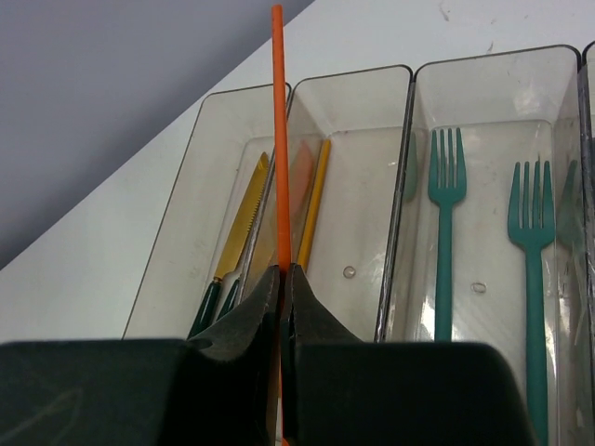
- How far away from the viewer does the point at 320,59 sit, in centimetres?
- 33.1 cm.
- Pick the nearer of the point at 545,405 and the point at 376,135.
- The point at 545,405.
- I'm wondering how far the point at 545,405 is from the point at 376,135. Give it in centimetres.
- 19.2 cm.
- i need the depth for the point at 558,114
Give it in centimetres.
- 21.4 cm.
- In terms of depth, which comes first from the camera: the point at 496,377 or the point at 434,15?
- The point at 496,377.
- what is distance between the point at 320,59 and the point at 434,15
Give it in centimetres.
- 10.0 cm.
